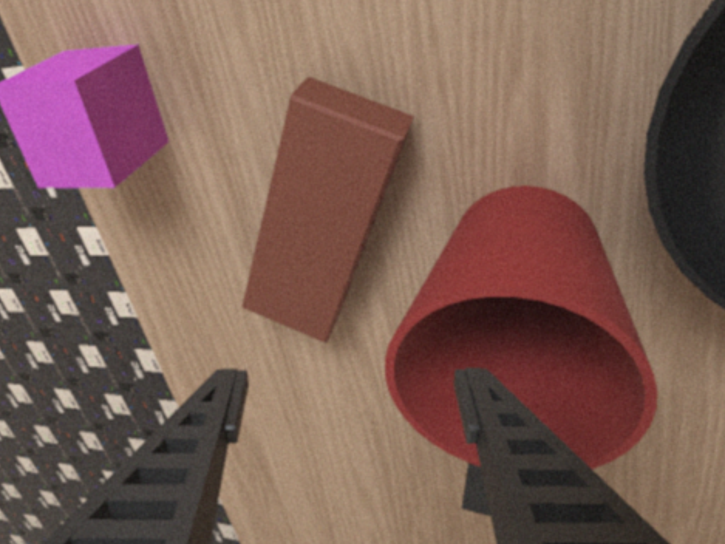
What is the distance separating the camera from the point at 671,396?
0.907 ft

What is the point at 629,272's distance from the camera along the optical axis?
0.246 meters

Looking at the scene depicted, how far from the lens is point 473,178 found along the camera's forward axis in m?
0.239

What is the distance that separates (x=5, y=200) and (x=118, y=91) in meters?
1.163

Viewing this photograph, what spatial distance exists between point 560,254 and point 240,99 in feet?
0.447

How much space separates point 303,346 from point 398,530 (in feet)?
0.495

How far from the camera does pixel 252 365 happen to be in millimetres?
337

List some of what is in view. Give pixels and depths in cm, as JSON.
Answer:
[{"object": "cup", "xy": [526, 333], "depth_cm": 24.9}, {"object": "block", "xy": [322, 204], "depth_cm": 23.7}]

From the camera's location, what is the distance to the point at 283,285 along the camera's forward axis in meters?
0.267

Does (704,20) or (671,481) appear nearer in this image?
(704,20)

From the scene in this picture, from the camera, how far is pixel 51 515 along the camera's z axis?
2017mm

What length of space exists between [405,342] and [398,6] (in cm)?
11.2

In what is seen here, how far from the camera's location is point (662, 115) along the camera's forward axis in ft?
0.560

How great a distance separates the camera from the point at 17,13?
24.5 centimetres

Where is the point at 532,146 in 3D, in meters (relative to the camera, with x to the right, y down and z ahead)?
(0.061, -0.045, 0.225)

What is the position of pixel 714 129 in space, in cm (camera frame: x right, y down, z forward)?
(10.8, -4.4, 19.7)
